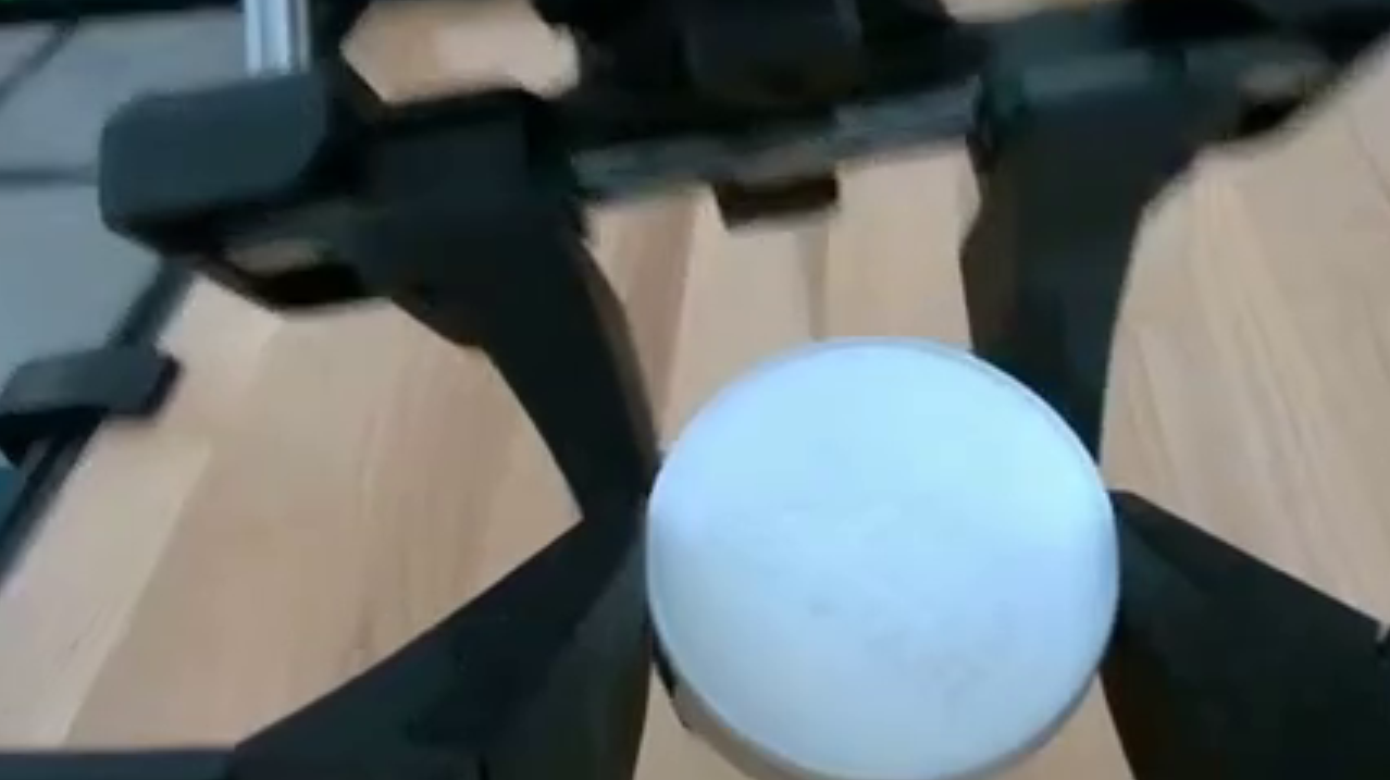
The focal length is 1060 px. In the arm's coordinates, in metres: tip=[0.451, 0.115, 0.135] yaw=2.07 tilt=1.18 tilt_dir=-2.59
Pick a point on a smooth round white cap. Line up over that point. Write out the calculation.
Smooth round white cap: at (882, 546)
Where the gripper would land: (862, 536)
Error right in the image ≈ 0.002 m
Error up in the image ≈ -0.009 m
Image right, in the arm's axes = (cos(yaw), sin(yaw)) = (cos(2.07), sin(2.07)) = (-0.479, 0.878)
Image up, in the arm's axes = (-sin(yaw), cos(yaw)) = (-0.878, -0.479)
Move = error right × image right + error up × image up = 0.002 × (-0.479, 0.878) + (-0.009) × (-0.878, -0.479) = (0.007, 0.006) m
New position = tip + move = (0.451, 0.115) + (0.007, 0.006) = (0.458, 0.121) m
Length of the move = √(0.007² + 0.006²) = 0.009 m
Lined up to begin with (within 0.02 m)? 0.009 < 0.02, so yes
